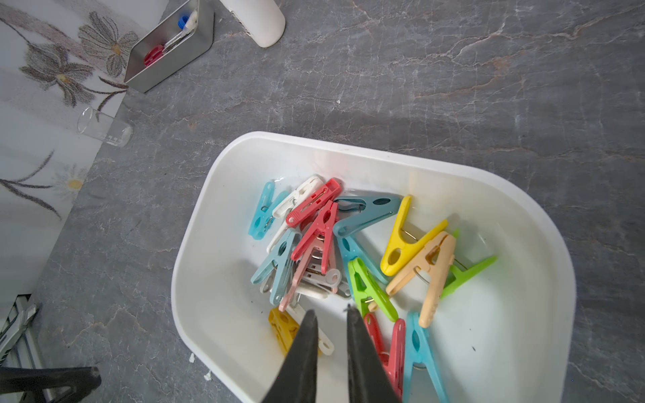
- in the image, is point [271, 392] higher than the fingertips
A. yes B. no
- B. no
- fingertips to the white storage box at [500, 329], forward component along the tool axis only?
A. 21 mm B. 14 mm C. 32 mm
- C. 32 mm
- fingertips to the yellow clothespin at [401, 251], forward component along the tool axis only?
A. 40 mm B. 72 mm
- B. 72 mm
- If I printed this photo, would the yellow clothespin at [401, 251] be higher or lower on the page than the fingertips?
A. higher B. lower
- A. higher
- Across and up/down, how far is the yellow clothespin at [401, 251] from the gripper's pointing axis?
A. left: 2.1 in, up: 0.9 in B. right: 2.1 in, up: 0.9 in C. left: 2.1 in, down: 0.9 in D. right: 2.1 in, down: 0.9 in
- D. right: 2.1 in, down: 0.9 in
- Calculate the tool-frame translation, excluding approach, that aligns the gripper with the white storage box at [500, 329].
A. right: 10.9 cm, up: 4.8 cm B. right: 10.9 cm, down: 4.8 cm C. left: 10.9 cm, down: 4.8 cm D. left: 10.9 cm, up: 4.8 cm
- B. right: 10.9 cm, down: 4.8 cm
